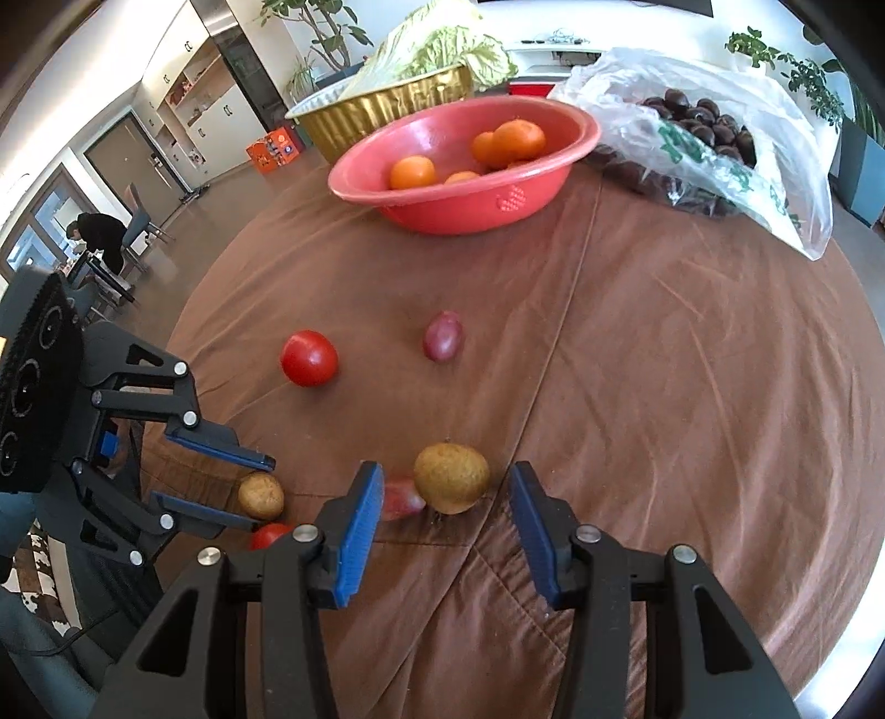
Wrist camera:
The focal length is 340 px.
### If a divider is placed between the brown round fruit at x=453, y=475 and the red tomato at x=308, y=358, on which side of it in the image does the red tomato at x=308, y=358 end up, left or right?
Left

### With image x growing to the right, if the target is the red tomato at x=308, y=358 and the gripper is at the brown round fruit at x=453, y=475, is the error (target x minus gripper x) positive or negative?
Negative

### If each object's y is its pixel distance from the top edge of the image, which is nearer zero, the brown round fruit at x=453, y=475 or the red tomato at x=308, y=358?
The red tomato

